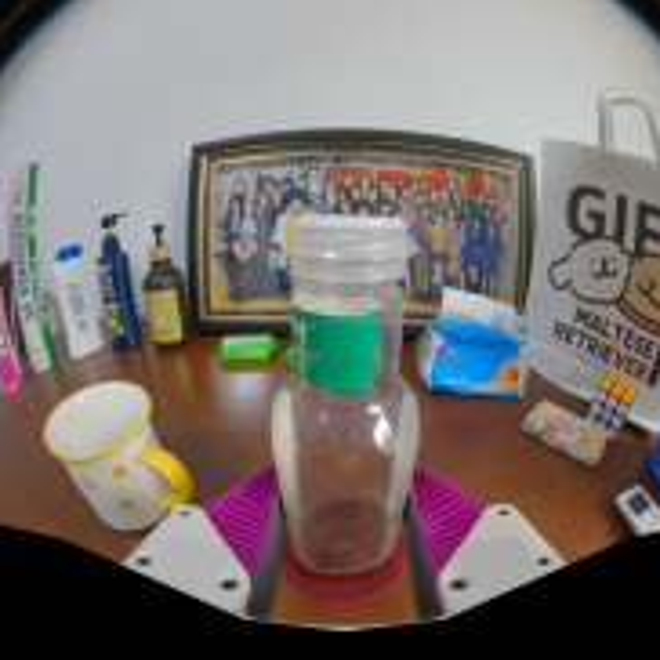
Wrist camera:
Input: Point [422, 85] and the mug at [110, 455]: which of them is farther from the lens?
Output: point [422, 85]
Input: The desk at [538, 447] and point [400, 190]: which of them is farther from the lens?
Output: point [400, 190]
Input: Point [458, 317] and point [277, 255]: which of them is farther from the lens?
Output: point [277, 255]
